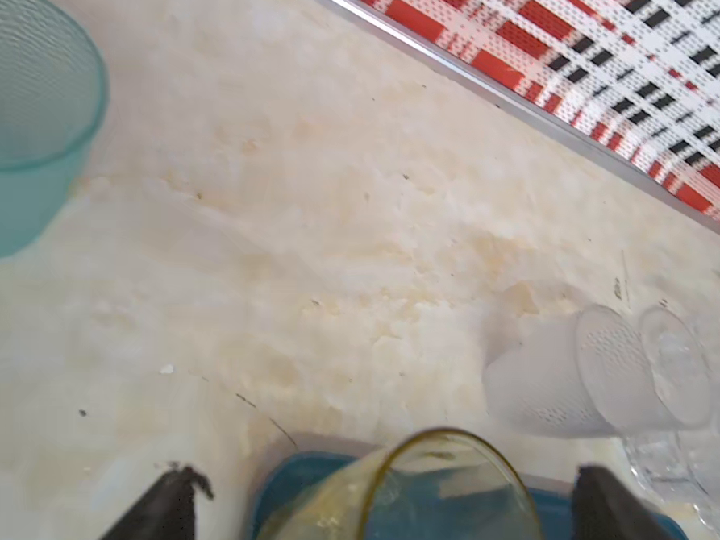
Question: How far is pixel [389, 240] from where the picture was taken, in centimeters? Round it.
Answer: About 42 cm from the camera.

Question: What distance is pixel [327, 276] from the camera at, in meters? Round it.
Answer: Looks like 0.38 m.

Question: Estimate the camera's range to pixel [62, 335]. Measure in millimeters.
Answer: Depth: 291 mm.

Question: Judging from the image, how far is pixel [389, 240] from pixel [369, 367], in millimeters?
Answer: About 94 mm apart.

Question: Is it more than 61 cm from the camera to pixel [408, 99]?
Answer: no

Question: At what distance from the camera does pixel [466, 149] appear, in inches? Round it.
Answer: I'd estimate 20 in.

